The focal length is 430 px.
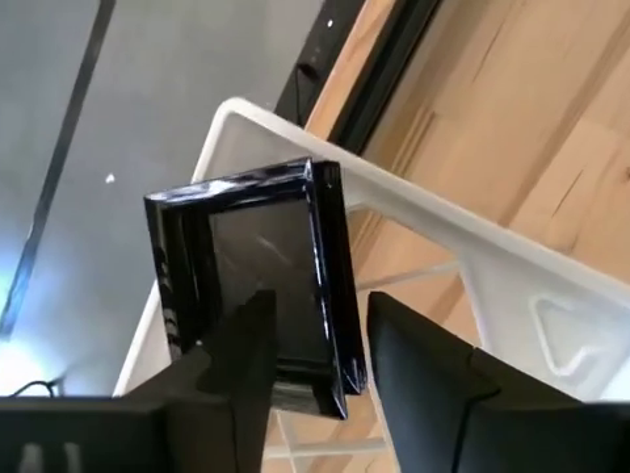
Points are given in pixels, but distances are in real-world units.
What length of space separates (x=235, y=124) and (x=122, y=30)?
5.016 ft

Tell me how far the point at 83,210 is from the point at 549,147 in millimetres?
1616

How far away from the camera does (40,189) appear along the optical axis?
1604 millimetres

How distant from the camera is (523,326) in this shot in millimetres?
117

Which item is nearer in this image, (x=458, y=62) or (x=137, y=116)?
(x=458, y=62)

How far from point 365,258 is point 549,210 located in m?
0.104

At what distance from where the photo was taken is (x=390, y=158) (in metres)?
0.260

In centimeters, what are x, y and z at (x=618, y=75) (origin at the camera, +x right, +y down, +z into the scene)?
(14.8, -7.9, 21.5)

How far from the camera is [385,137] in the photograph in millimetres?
261

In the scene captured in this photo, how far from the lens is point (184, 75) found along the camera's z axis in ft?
4.239

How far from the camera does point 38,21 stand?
1.529m

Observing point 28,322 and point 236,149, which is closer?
point 236,149

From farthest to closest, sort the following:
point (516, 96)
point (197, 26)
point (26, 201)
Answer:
point (26, 201) → point (197, 26) → point (516, 96)

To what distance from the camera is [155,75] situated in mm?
1335

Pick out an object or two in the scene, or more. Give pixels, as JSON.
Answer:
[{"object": "glossy black square mini plate", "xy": [255, 281]}, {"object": "white lattice wire rack", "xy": [550, 309]}]

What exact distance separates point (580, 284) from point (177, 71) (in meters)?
1.397

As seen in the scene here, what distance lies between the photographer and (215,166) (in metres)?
0.135

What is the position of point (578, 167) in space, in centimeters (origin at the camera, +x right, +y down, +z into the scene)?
(13.4, -3.5, 22.4)
